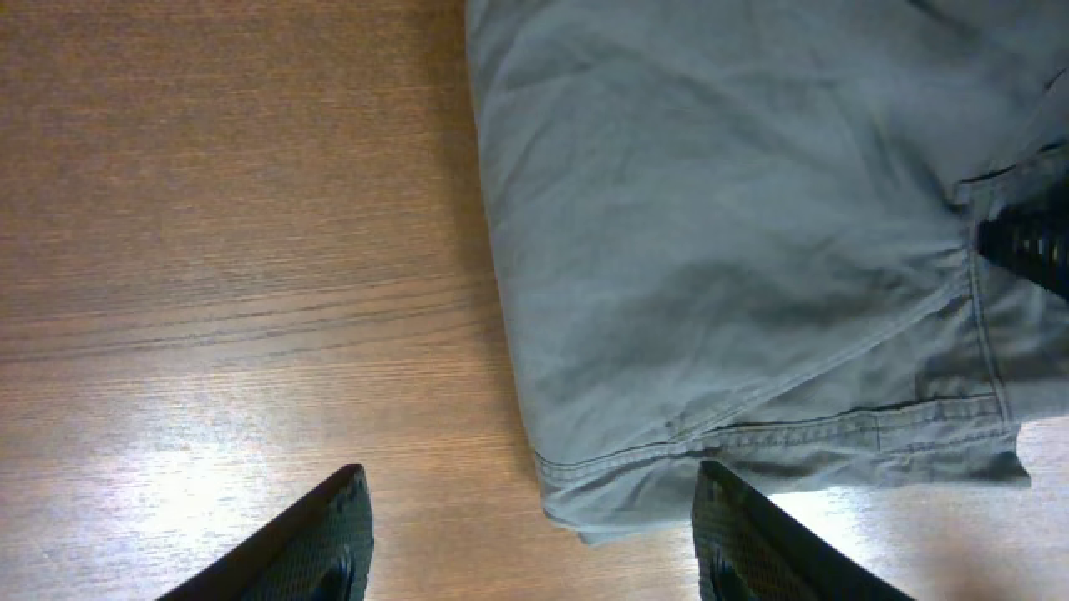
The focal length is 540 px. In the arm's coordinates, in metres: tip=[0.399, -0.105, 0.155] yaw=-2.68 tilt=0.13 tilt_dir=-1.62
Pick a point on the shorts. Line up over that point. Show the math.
Shorts: at (737, 251)
Where the gripper would land: (512, 274)
Offset right in the image ≈ 0.091 m
Offset up in the image ≈ 0.010 m
Image right, in the arm's axes = (cos(yaw), sin(yaw)) = (cos(-2.68), sin(-2.68)) = (-0.895, -0.445)
Image up, in the arm's axes = (-sin(yaw), cos(yaw)) = (0.445, -0.895)
Move = offset right × image right + offset up × image up = 0.091 × (-0.895, -0.445) + 0.010 × (0.445, -0.895) = (-0.077, -0.049) m
New position = tip + move = (0.399, -0.105) + (-0.077, -0.049) = (0.322, -0.154) m
Length of the move = √((-0.077)² + (-0.049)²) = 0.091 m
Lined up before the move (within 0.02 m)? 0.091 ≥ 0.02, so no
